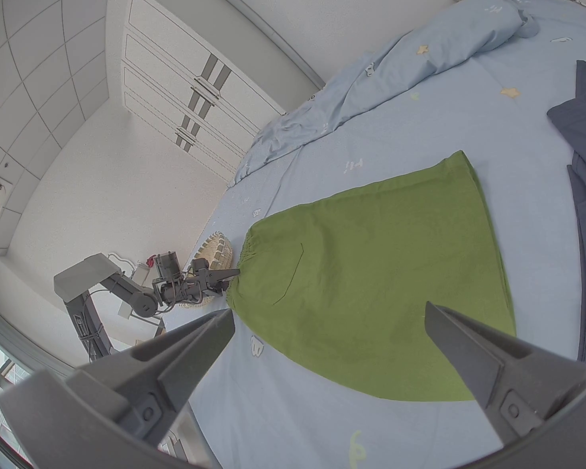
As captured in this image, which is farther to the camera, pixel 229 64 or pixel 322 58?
pixel 322 58

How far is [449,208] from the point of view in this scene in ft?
0.643

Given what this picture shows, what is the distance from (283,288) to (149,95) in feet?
7.517

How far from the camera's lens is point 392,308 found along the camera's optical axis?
199 mm

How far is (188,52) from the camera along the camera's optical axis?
101.7 centimetres

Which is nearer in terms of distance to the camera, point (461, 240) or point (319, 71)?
point (461, 240)

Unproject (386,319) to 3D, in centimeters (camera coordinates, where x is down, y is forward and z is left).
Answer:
(9.2, 19.7, -9.6)

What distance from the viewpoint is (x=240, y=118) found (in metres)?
1.473

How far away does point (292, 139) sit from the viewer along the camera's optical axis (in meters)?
0.764

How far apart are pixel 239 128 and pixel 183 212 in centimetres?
197.9

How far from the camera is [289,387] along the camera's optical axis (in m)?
0.269

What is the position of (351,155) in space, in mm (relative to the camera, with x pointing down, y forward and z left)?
(-181, 438, -131)

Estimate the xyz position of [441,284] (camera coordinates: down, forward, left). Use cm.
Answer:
(5.4, 17.1, -14.4)

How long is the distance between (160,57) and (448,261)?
202.0 centimetres

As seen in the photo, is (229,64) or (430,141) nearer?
(430,141)

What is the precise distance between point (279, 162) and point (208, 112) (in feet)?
3.910

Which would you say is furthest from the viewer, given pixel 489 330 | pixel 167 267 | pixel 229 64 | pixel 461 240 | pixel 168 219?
pixel 168 219

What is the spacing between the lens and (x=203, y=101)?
1416mm

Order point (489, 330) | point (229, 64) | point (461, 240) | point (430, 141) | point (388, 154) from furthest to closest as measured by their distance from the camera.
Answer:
point (229, 64)
point (388, 154)
point (430, 141)
point (461, 240)
point (489, 330)

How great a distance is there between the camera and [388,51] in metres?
0.443

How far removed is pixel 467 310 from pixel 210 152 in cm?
241.2

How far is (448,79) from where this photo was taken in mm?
288

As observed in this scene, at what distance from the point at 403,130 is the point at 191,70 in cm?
160.4
